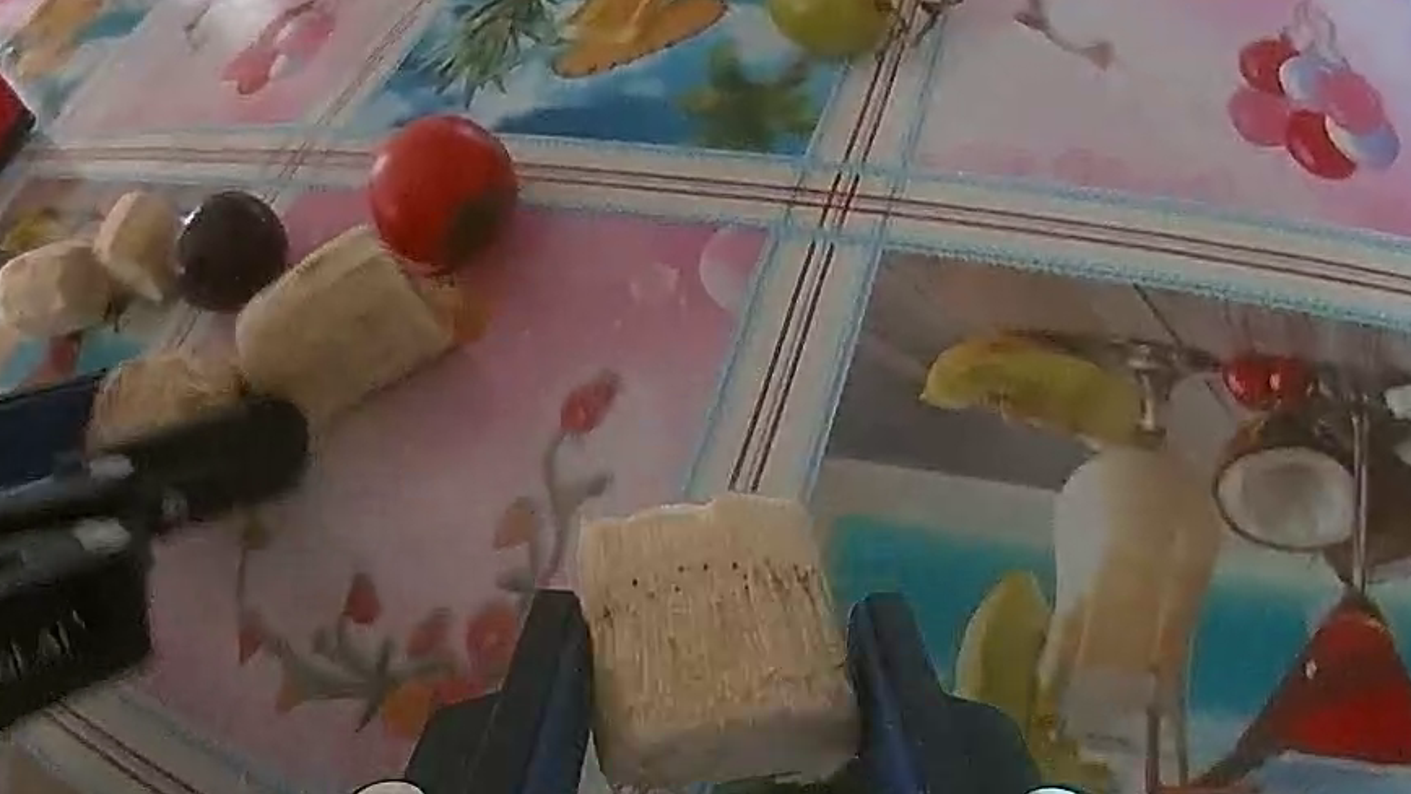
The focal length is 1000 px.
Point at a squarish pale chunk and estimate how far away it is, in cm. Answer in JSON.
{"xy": [720, 659], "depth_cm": 10.0}
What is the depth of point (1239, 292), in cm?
16.3
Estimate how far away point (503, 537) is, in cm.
16.7
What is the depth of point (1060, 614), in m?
0.138
